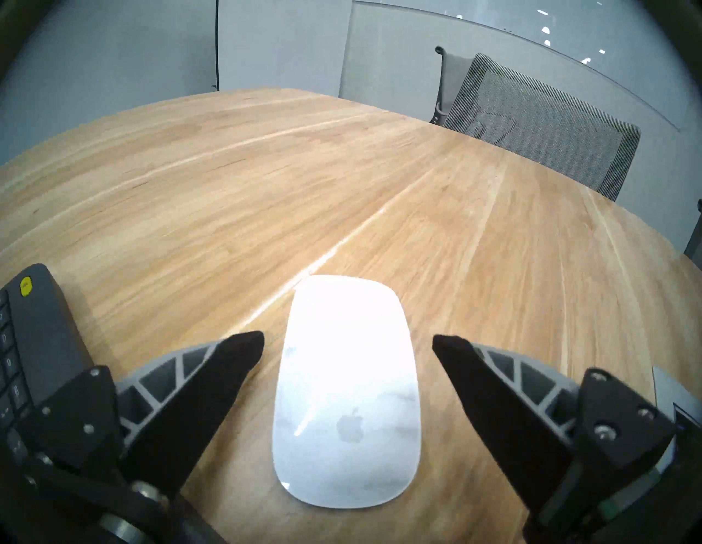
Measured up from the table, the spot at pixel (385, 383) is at 0.6 inches.
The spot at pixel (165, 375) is 1.6 inches above the table.
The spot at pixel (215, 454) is 0.0 inches above the table.
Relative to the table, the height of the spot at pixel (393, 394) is 0.6 inches.
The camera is 4.8 inches above the table.
